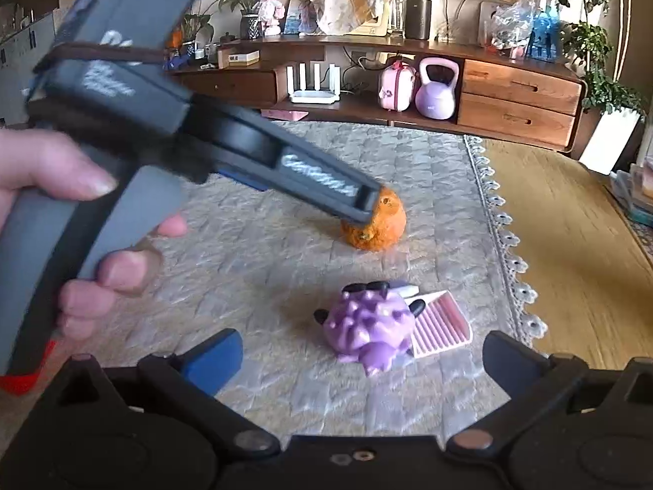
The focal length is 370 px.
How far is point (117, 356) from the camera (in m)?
0.209
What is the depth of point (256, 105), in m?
1.689
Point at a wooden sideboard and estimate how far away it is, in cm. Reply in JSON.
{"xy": [517, 100], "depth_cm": 135.2}
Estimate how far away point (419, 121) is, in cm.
153.1
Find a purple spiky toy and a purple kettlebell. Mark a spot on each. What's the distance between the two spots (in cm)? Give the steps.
Purple spiky toy: at (367, 328), depth ~ 19.4 cm
Purple kettlebell: at (434, 100), depth ~ 146.1 cm
Difference in the image plane ~ 71.8 cm
Depth difference = 146.1 - 19.4 = 126.7 cm
Straight-line distance = sqrt(difference in the image plane**2 + depth difference**2) = sqrt(71.8**2 + 126.7**2) = 145.6 cm
